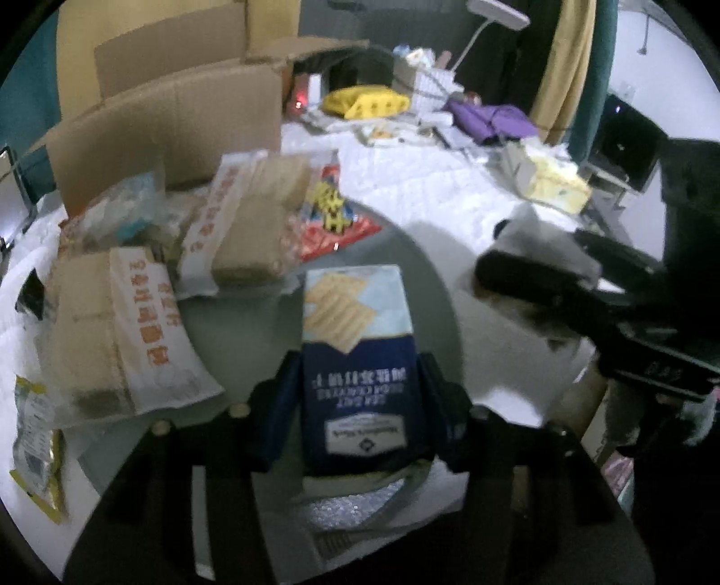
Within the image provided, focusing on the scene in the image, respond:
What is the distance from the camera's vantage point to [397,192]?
0.273 meters

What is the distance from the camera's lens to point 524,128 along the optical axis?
1.286ft

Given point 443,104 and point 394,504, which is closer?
point 394,504

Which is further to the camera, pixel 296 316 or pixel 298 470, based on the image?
pixel 296 316

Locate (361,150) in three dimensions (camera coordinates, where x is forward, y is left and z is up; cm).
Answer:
(33.5, -0.5, 18.9)

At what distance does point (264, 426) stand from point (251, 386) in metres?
0.074

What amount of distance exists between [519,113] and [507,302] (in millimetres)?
564

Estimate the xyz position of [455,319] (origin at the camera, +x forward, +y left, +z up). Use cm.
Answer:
(18.2, -6.8, -1.9)

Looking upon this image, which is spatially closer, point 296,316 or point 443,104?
point 296,316

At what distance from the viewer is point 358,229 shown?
0.608 feet

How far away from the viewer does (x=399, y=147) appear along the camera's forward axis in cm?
35.3

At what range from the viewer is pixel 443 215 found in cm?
25.7

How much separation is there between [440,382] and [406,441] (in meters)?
0.026

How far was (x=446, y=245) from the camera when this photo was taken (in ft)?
0.751

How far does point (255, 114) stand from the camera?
226mm

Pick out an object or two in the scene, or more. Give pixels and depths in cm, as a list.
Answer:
- red bag (333, 221): 18.3 cm
- round grey tray (432, 288): 19.6 cm
- open cardboard box (180, 122): 18.7 cm

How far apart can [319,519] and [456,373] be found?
0.374 ft

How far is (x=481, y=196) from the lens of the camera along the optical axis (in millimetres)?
293
